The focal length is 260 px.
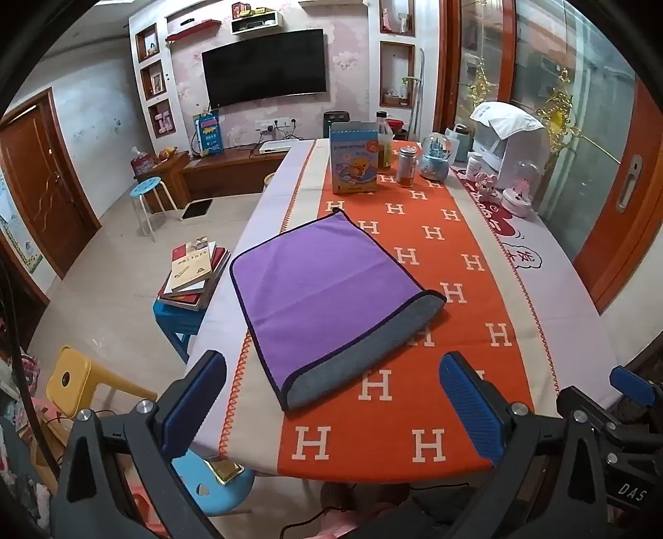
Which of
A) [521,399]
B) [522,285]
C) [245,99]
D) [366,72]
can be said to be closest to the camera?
[521,399]

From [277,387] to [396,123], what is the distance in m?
2.03

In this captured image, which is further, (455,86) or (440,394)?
(455,86)

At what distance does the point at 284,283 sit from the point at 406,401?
282 mm

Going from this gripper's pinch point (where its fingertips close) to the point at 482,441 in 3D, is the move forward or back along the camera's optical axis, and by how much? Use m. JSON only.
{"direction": "back", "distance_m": 0.067}

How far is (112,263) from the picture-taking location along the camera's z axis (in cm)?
170.1

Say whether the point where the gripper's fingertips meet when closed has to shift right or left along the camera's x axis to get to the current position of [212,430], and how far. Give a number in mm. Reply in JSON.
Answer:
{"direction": "left", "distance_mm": 161}

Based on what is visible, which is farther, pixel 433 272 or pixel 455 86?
pixel 455 86

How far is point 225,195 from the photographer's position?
7.300 feet

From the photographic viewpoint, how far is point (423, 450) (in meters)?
0.26

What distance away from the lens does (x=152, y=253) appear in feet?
5.73

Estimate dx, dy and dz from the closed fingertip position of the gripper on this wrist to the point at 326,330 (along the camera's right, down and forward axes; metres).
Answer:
(-0.004, 0.041, 0.253)

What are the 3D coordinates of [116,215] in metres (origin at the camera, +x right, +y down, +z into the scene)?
(-2.716, -0.828, 2.316)

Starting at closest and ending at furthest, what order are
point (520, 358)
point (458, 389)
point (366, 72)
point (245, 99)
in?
point (458, 389) → point (520, 358) → point (366, 72) → point (245, 99)

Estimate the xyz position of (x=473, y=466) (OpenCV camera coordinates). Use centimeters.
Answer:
(18.9, 24.5, 23.0)

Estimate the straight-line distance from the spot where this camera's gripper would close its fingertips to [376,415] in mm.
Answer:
227

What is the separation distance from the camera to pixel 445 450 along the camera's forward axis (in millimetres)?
252

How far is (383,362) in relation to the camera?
0.35m

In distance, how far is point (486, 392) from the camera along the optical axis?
0.240 ft

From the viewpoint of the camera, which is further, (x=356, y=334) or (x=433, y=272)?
(x=433, y=272)

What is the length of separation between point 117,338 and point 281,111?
2277 mm

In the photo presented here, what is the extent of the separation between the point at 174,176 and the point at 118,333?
4.953 ft

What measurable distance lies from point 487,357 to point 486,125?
77.2cm

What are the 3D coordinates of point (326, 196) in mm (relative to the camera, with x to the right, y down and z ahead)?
(-9, -226, 660)

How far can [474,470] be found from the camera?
23.0 cm

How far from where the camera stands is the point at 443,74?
1.16 metres

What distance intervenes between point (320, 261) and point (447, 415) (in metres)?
0.34
